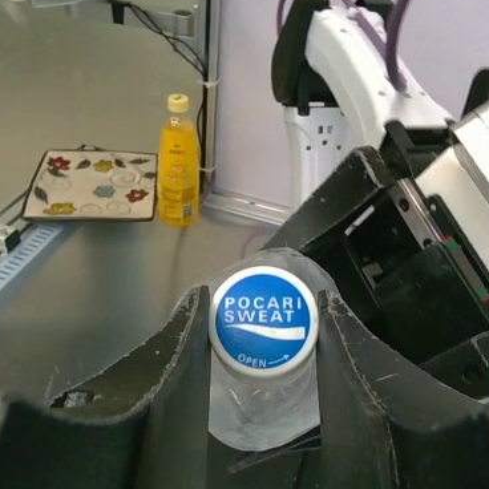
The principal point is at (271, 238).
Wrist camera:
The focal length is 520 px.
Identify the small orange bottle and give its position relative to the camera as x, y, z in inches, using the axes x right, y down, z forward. -5.8, -3.7, 32.4
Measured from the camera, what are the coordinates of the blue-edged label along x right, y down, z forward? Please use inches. -0.1, 0.7, 4.5
